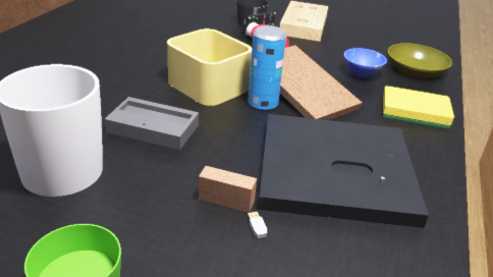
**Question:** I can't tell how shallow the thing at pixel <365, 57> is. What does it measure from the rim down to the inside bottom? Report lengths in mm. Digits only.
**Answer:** 34

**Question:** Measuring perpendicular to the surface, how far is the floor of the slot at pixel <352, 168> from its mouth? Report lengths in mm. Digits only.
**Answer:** 5

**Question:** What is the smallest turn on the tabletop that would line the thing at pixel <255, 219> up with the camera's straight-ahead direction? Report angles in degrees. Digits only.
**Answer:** 20

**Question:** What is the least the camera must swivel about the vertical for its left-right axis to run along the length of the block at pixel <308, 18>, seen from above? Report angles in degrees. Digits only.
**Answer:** 77

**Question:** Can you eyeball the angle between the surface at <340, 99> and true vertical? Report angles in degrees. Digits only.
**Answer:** 80

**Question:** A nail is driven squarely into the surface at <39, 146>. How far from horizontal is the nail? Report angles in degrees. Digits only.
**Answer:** 3

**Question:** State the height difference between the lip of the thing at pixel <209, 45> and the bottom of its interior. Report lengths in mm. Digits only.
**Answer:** 72

